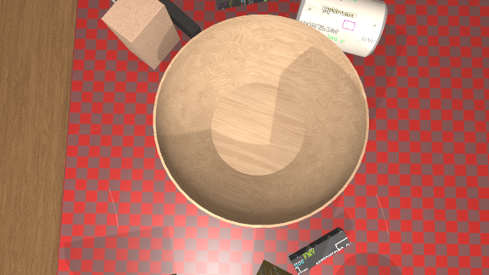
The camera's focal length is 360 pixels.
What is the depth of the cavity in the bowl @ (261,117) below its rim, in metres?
0.09
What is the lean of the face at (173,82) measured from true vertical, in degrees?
19
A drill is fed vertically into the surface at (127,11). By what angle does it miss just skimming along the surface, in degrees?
90
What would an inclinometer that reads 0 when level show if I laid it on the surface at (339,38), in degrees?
61
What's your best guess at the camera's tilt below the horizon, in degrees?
84
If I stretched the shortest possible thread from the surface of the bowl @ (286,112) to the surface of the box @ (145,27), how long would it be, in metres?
0.04
